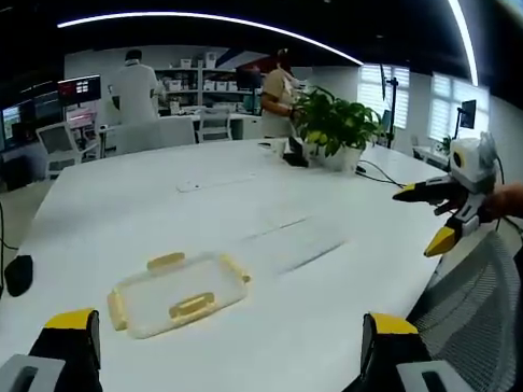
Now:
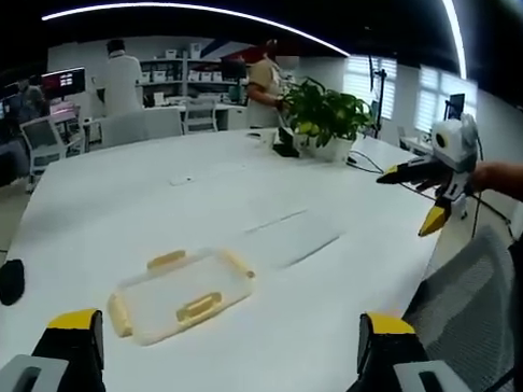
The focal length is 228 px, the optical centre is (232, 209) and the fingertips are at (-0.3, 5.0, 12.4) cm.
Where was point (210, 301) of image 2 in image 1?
[202, 300]
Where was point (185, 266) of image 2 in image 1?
[184, 268]
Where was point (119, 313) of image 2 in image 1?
[117, 308]
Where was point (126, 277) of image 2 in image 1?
[126, 275]
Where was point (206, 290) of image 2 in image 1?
[200, 290]
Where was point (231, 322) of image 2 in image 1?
[227, 322]
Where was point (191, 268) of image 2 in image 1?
[189, 270]
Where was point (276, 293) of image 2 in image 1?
[271, 297]
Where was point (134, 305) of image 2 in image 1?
[131, 302]
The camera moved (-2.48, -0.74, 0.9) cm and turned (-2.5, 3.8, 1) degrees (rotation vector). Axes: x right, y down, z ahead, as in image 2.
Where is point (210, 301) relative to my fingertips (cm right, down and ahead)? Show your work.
Same point in image 1: (202, 300)
Lens distortion: small
With the camera's turn undone = (202, 300) rotated by (2.5, -3.8, -1) degrees = (189, 290)
Parallax in x = 189 - 210 = -21 px
Pixels from centre = 189 - 232 = -43 px
Depth = (focal length × move right - pixels from centre × move ahead) / parallax = (228 × (-2.48) - (-43) × 0.9) / (-21) = (-565.44 - (-38.7)) / (-21) = -526.74 / (-21) = 25.1 cm
Right of the camera ≈ -2.6 cm
Down from the camera ≈ 10.7 cm
Offset = (right, down, depth) - fingertips = (-2.6, 10.7, 25.1) - (-0.3, 5.0, 12.4) = (-2.3, 5.7, 12.7) cm
Would the fingertips close on that exact spot? no
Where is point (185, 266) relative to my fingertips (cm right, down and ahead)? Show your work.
Same point in image 1: (184, 268)
Lens distortion: too large to triangulate
Depth ≈ 33.4 cm
Right of the camera ≈ -7.1 cm
Down from the camera ≈ 8.7 cm
Offset = (right, down, depth) - fingertips = (-7.1, 8.7, 33.4) - (-0.3, 5.0, 12.4) = (-6.8, 3.7, 21.0) cm
Would the fingertips close on that exact spot? no
